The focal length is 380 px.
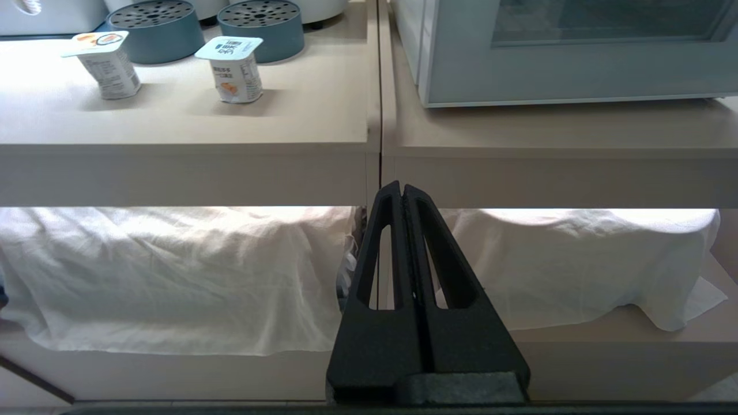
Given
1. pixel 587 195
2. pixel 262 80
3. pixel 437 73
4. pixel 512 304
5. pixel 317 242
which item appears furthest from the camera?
pixel 512 304

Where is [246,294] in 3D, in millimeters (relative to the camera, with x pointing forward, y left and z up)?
(748, 245, -162)

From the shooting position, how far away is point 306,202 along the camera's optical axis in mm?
472

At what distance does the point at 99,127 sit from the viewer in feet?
1.401

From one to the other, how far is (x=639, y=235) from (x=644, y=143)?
13.60 inches

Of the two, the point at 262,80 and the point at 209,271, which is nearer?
the point at 262,80

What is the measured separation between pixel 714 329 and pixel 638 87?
0.687 metres

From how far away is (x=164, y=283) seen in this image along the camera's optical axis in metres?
0.751

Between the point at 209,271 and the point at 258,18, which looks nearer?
the point at 258,18

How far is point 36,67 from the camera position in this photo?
53.4cm

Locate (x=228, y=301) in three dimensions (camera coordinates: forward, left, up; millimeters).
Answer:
(759, 285, -180)

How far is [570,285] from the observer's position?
0.762 meters

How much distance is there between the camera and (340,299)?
788mm

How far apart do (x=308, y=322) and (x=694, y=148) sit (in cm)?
65.0

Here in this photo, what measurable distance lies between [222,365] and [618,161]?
0.853m

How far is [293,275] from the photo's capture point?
2.364ft

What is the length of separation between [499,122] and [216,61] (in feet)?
1.066

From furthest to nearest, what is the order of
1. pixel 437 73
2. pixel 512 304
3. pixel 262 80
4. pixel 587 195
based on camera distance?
pixel 512 304, pixel 262 80, pixel 587 195, pixel 437 73

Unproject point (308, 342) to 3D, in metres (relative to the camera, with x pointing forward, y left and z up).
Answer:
(0.763, 0.124, -0.262)

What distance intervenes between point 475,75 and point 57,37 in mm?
667

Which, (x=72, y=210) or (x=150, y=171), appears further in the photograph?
(x=72, y=210)

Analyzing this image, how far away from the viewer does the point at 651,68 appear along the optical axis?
1.361 feet

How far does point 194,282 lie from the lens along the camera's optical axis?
0.744m
